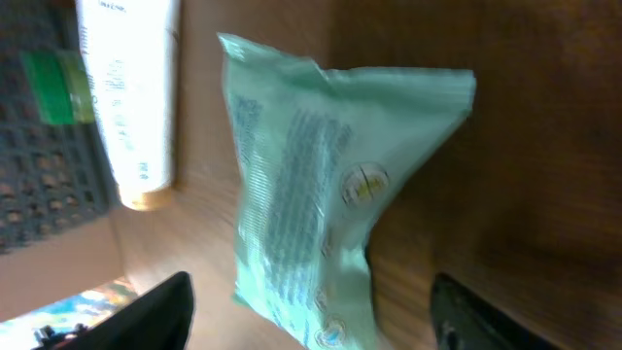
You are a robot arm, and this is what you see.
Prompt: If a photographer sorted just the teal pouch and the tube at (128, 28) into near and far layers, would the teal pouch go in the background or the foreground?
Response: the foreground

Prompt: Which way would a fan aimed from the teal pouch at the tube push the air, right or left as seen by the camera?
Response: left

Prompt: After a horizontal flip of the picture, would the tube sit further to the left or right than the teal pouch?
Response: right

Prompt: Suppose a depth sensor's output is colored so far things are bright and near things are dark. Which of the tube or the teal pouch shows up darker?
Response: the teal pouch

